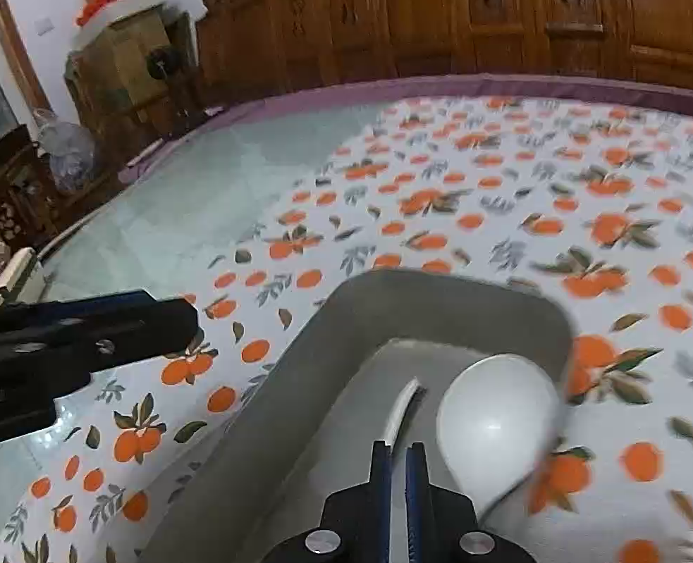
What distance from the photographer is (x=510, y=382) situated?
0.585 feet

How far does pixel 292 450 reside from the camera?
0.684ft

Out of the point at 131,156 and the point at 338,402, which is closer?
the point at 338,402

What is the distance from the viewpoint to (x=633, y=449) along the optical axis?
0.159 metres

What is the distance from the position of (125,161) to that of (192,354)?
1.601 m

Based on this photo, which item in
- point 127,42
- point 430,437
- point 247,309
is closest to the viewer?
point 430,437

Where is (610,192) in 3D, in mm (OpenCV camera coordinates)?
(221, -85, 319)

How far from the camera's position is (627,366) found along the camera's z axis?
0.194 meters

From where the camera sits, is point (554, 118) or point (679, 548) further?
point (554, 118)

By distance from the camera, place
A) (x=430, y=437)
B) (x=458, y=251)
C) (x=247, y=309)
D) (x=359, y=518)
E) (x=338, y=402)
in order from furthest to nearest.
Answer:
(x=247, y=309)
(x=458, y=251)
(x=338, y=402)
(x=430, y=437)
(x=359, y=518)

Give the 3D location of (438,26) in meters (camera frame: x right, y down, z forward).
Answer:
(0.247, -0.778, 1.123)

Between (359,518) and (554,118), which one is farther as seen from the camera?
(554,118)

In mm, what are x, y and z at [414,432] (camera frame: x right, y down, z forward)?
(33, 74, 204)

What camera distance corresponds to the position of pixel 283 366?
0.199 metres

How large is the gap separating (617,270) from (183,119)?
1852 mm

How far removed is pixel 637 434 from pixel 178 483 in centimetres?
25.3

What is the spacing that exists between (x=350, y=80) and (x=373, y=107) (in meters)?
0.825

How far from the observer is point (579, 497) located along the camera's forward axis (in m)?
0.152

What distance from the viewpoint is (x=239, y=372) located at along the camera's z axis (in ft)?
0.921

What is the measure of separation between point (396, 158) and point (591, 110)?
0.891ft

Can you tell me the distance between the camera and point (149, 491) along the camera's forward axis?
0.225m

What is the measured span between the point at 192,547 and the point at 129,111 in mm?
1828

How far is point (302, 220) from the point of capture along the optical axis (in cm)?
41.8
